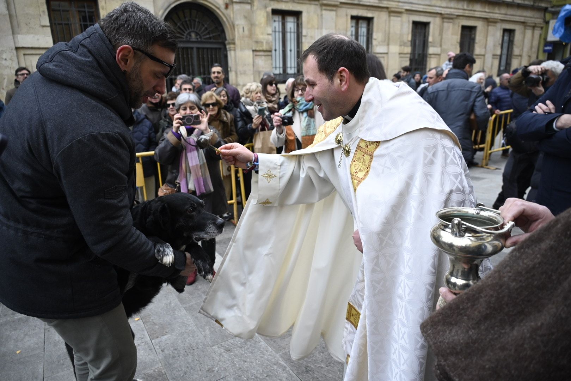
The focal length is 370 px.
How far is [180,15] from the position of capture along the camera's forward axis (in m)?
11.9

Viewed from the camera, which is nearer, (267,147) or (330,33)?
(330,33)

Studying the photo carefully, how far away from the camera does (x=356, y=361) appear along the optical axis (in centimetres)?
186

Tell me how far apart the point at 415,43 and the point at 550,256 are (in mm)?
18690

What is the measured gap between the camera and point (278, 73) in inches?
551

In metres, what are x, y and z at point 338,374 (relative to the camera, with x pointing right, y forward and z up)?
(0.38, 2.69, -1.32)

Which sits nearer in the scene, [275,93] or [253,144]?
[253,144]

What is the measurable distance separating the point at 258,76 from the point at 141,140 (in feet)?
28.7

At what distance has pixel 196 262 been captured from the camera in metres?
2.13

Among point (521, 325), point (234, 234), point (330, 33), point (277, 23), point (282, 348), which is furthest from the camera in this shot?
point (277, 23)

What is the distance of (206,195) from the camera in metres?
4.29

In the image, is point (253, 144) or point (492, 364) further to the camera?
point (253, 144)

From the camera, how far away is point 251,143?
5.39 metres

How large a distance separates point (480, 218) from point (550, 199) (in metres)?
2.08

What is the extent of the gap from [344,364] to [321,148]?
5.16 ft

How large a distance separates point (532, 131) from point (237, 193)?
14.2 ft

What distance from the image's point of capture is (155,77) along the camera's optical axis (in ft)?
5.39

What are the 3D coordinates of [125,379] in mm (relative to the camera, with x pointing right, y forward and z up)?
(-782, 1817, -921)

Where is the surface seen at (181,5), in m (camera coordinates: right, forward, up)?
(-3.26, 11.64, 5.79)

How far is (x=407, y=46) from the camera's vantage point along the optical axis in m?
16.4

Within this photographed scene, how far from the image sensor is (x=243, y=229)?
2.49 metres

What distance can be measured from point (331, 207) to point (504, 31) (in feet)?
77.3

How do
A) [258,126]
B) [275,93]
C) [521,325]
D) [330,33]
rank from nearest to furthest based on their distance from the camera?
1. [521,325]
2. [330,33]
3. [258,126]
4. [275,93]
